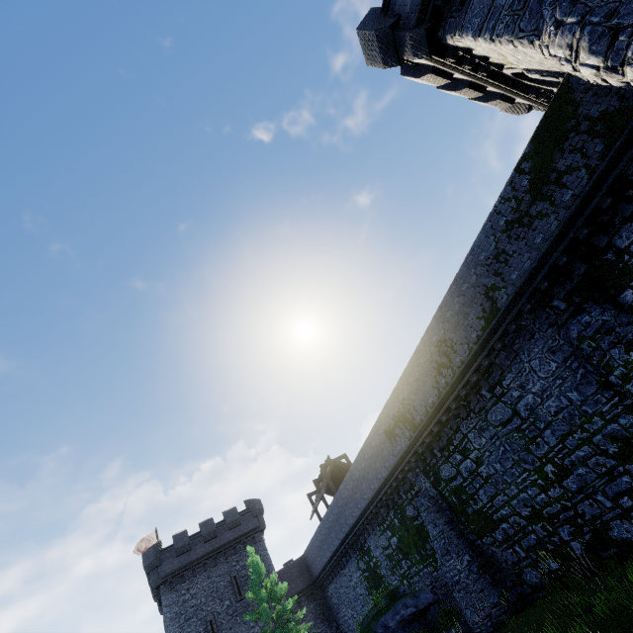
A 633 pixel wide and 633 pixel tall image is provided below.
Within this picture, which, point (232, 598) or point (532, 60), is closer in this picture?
point (532, 60)

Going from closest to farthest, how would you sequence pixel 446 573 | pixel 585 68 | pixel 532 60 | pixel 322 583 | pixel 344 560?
pixel 585 68 → pixel 532 60 → pixel 446 573 → pixel 344 560 → pixel 322 583

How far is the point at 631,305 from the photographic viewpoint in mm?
9781

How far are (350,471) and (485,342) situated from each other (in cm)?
1558

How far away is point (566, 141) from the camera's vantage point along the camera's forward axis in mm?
10133

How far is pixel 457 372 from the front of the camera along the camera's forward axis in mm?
14789

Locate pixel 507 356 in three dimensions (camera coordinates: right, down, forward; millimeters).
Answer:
(7988, 1672, 13211)

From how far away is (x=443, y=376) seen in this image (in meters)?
15.5

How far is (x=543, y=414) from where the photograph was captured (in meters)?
12.4

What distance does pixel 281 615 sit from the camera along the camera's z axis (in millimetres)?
22328

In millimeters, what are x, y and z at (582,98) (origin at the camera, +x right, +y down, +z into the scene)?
(8102, -6654, 9656)

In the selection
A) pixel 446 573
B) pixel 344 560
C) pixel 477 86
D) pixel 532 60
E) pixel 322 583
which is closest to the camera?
pixel 532 60

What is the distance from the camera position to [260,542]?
109 ft

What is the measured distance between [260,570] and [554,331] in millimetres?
27092

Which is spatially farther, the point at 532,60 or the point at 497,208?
the point at 497,208

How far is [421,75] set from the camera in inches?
519

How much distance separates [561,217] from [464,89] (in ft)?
26.4

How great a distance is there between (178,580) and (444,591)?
24.6m

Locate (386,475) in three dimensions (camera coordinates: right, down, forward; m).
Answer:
(4.48, 10.20, 20.33)

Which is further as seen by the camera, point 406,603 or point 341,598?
point 341,598

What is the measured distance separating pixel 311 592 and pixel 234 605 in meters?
8.24

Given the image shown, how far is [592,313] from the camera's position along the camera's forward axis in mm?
10180

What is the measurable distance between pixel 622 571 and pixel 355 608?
2557 centimetres
